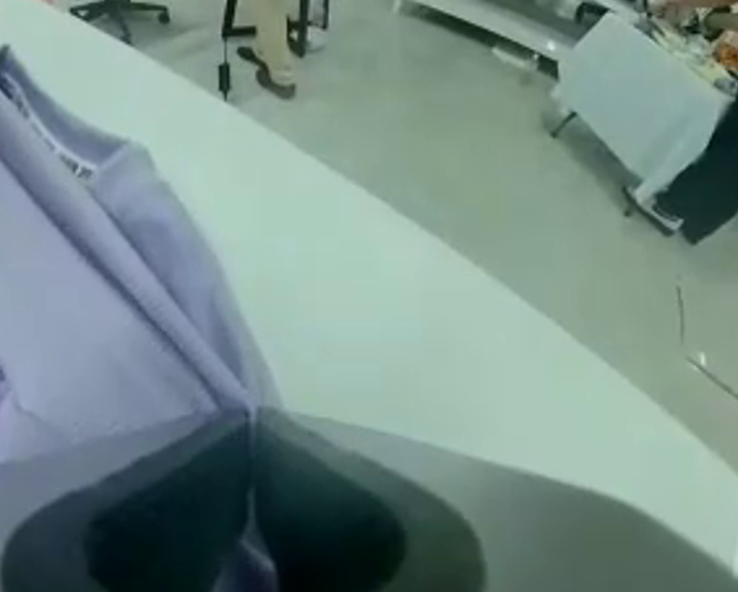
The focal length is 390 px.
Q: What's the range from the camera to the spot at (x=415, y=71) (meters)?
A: 1.97 m
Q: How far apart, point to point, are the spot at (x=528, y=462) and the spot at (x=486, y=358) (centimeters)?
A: 4 cm
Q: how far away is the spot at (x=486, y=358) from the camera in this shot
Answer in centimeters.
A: 17 cm
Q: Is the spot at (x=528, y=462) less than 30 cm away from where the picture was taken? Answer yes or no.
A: yes
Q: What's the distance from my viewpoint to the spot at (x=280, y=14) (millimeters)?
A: 1261 mm
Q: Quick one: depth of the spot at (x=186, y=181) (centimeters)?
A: 17 cm
